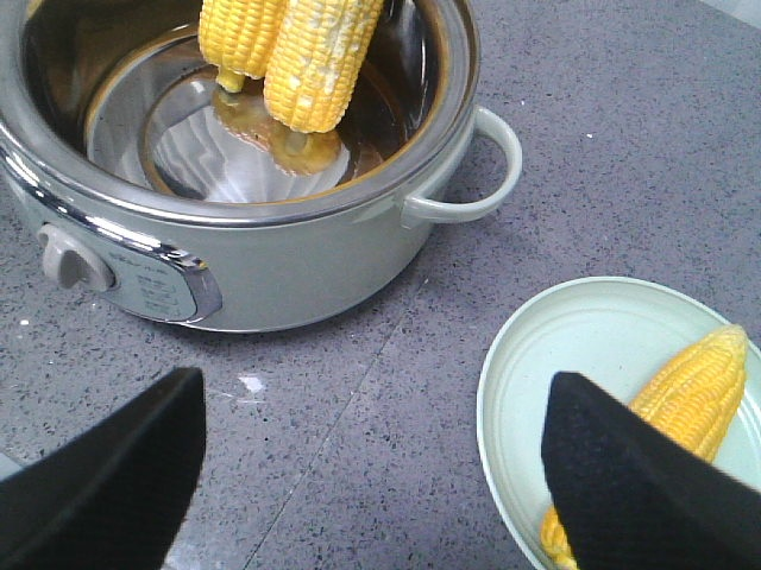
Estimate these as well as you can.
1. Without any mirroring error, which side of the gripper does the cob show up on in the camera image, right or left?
left
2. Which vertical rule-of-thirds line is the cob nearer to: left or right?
left
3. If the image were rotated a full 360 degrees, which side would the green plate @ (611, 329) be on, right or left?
right
